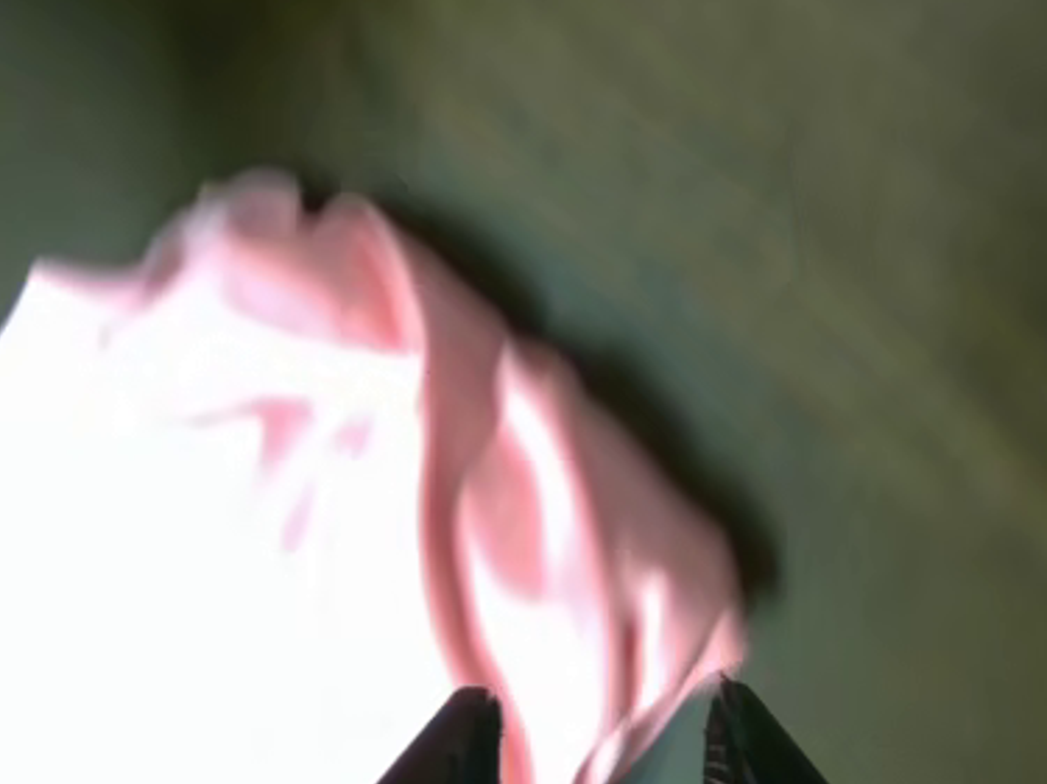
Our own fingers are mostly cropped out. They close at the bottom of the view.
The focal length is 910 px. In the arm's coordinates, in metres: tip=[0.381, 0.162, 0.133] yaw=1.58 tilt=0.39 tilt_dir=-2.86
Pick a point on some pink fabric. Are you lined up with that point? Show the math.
Pink fabric: at (283, 509)
Spot straight below the gripper: (663, 533)
Offset right in the image ≈ -0.099 m
Offset up in the image ≈ 0.005 m
Image right, in the arm's axes = (cos(yaw), sin(yaw)) = (cos(1.58), sin(1.58)) = (-0.009, 1.000)
Image up, in the arm's axes = (-sin(yaw), cos(yaw)) = (-1.000, -0.009)
Move = offset right × image right + offset up × image up = -0.099 × (-0.009, 1.000) + 0.005 × (-1.000, -0.009) = (-0.004, -0.099) m
Goal = tip + move = (0.381, 0.162) + (-0.004, -0.099) = (0.377, 0.063) m
Distance to move = √((-0.004)² + (-0.099)²) = 0.099 m
Lined up (within 0.02 m)? 0.099 ≥ 0.02, so no
